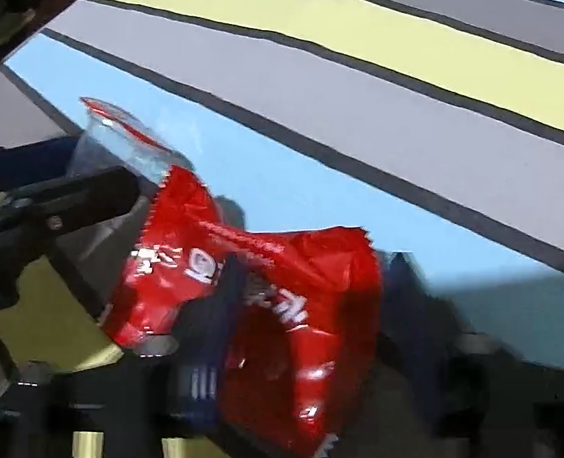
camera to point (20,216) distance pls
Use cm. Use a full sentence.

Point (20,216) is at a depth of 11.1 cm.

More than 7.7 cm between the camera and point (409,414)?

yep

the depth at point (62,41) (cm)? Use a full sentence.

The camera is separated from point (62,41) by 27.8 cm.

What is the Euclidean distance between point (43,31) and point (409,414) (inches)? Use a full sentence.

The direct distance between point (43,31) and point (409,414) works out to 15.3 in.

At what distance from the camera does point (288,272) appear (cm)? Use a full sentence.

The distance between the lens and point (288,272) is 12.0 cm.

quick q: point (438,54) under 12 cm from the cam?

nope

